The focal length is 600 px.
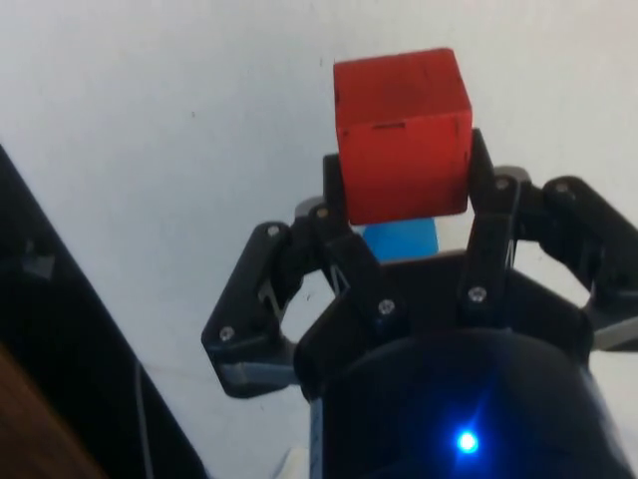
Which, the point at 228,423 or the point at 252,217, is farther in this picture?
the point at 228,423

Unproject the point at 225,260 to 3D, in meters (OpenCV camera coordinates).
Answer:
(-0.095, 0.011, 0.604)

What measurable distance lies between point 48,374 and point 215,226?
0.52 metres

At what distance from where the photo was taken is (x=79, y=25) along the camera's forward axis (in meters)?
0.45

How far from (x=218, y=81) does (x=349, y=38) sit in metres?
0.11

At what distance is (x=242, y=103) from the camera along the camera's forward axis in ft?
1.60

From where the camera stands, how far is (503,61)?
1.479 feet

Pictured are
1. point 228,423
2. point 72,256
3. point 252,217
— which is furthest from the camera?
point 228,423

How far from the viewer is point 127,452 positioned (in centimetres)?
106.0

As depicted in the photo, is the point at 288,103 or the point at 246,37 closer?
the point at 246,37

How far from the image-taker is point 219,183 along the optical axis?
541 millimetres

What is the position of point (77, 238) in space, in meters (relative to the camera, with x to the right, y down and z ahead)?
(-0.238, -0.012, 0.596)

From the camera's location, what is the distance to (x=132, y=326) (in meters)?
0.68

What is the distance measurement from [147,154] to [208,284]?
160 mm

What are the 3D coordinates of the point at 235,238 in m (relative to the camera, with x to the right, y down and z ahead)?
(-0.082, -0.012, 0.583)

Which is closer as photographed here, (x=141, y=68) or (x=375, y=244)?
(x=141, y=68)

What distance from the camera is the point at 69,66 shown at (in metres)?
0.48

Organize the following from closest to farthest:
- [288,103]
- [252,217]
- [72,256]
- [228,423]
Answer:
[288,103], [252,217], [72,256], [228,423]

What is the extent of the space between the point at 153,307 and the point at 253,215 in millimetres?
178

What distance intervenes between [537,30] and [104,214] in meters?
0.40

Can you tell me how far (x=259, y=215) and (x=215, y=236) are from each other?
0.172ft

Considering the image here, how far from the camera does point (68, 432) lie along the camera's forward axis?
908 mm

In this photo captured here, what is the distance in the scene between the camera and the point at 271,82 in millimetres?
474
